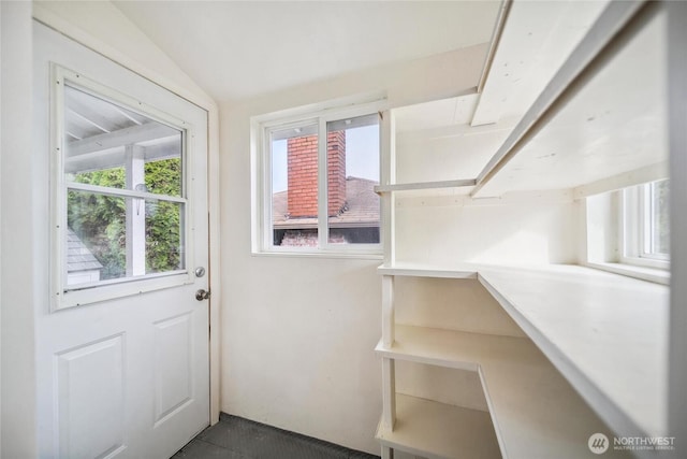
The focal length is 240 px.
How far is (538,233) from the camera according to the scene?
107cm

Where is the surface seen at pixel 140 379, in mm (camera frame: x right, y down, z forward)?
(-1058, 781, 1271)

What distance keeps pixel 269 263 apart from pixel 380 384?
0.95 meters

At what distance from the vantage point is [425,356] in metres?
0.95

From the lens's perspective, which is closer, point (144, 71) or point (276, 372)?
point (144, 71)

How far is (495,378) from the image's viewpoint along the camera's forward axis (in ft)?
2.66

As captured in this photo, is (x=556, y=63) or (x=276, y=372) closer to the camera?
(x=556, y=63)

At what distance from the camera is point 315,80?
1442 mm

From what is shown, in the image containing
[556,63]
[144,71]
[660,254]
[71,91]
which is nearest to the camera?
[556,63]

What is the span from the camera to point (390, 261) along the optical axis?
1035 millimetres

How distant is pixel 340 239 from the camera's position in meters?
1.52

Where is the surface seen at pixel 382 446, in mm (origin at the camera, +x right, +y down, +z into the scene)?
(161, 890, 1003)

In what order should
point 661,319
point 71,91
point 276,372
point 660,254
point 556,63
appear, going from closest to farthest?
1. point 661,319
2. point 556,63
3. point 660,254
4. point 71,91
5. point 276,372

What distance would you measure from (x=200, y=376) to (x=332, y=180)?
1521 millimetres

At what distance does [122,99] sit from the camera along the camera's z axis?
3.98 ft

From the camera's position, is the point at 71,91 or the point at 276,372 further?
the point at 276,372

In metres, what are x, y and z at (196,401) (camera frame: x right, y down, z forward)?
(-0.93, 1.09, 1.54)

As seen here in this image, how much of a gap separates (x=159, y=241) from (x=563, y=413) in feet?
6.00

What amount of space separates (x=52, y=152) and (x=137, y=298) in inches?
28.9

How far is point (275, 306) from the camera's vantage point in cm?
156

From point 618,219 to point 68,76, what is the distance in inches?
89.4

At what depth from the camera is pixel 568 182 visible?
0.91 metres

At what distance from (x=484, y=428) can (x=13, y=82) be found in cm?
211
